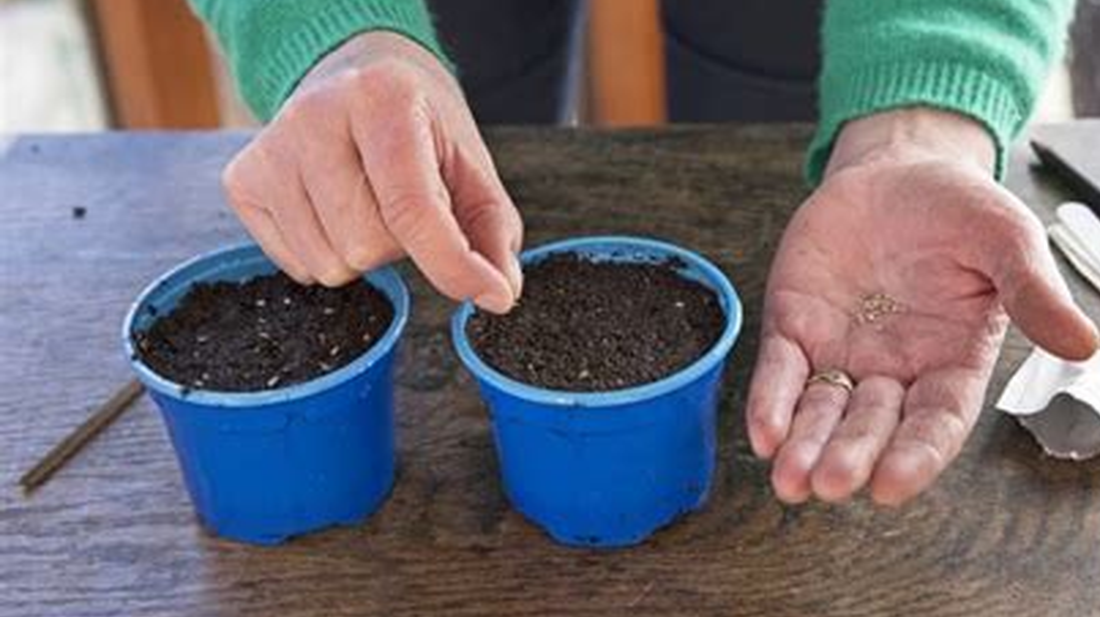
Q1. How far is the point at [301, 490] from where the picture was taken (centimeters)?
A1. 94.4cm

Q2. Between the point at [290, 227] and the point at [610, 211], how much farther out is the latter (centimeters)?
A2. 19.6cm

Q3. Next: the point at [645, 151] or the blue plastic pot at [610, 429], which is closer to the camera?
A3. The blue plastic pot at [610, 429]

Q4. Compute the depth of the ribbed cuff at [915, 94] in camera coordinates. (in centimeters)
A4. 103.8cm

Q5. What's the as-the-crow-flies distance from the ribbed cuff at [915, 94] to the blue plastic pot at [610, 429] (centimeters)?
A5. 22.9cm

